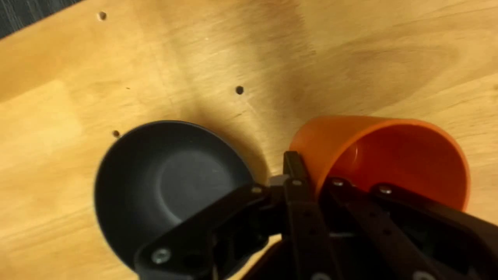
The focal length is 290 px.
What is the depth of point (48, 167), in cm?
36.5
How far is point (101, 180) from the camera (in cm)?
28.6
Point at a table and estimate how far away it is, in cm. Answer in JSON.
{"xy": [58, 128], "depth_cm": 35.4}
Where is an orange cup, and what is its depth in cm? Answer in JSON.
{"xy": [383, 157], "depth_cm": 19.8}
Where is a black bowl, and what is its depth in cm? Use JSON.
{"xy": [167, 182], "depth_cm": 33.9}
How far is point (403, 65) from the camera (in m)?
0.287
